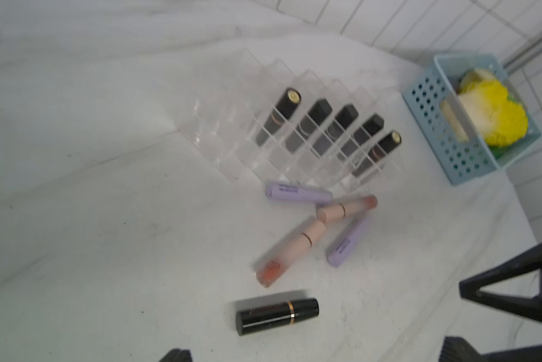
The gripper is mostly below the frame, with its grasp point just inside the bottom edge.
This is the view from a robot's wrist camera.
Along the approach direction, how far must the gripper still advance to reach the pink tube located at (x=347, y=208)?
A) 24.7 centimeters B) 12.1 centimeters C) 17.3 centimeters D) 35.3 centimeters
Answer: A
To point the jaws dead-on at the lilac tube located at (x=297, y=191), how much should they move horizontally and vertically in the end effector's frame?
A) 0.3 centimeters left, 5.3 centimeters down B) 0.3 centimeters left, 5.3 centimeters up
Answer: A
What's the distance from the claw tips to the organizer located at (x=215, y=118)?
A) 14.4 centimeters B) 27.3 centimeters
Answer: B
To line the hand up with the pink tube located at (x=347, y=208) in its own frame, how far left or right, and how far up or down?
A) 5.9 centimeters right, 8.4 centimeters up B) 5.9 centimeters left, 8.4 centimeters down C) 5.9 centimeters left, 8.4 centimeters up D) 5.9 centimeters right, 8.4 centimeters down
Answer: D
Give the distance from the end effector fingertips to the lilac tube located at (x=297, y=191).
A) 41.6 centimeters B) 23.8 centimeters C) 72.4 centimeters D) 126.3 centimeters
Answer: B
